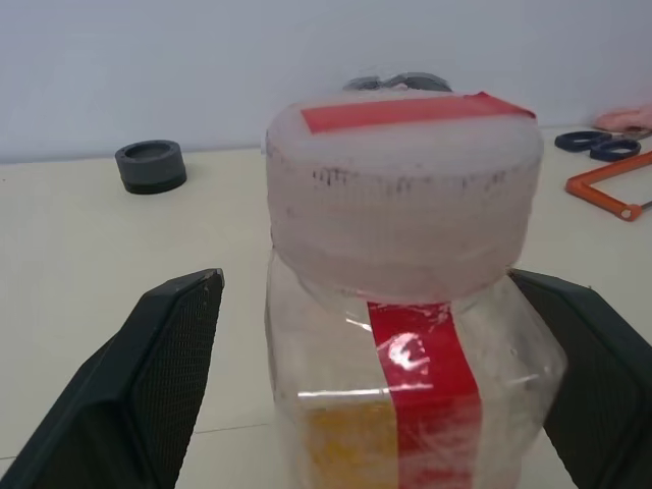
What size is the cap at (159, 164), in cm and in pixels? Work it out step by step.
True span ≈ 6.3 cm
Endpoints: (120, 174), (183, 159)
Span in pixels = √((183 − 120)² + (174 − 159)²) = 65 px
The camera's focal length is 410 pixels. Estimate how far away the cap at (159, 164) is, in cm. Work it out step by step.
Distance = focal length × true span / span in pixels = 410 × 6.3 / 65 = 39.7 cm
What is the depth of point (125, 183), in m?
0.42
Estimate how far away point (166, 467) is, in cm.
6.7
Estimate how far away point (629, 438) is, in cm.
6.1
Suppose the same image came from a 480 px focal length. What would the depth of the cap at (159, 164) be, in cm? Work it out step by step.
Distance = focal length × true span / span in pixels = 480 × 6.3 / 65 = 46.5 cm
